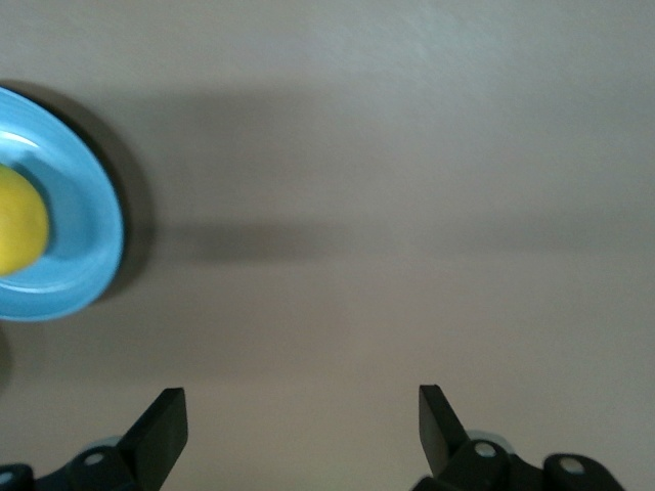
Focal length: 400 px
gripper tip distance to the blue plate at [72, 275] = 28.5 cm
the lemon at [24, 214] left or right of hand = Left
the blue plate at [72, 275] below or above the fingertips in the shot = Above
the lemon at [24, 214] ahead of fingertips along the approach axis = 14.0 cm
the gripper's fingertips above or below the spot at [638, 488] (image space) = Above
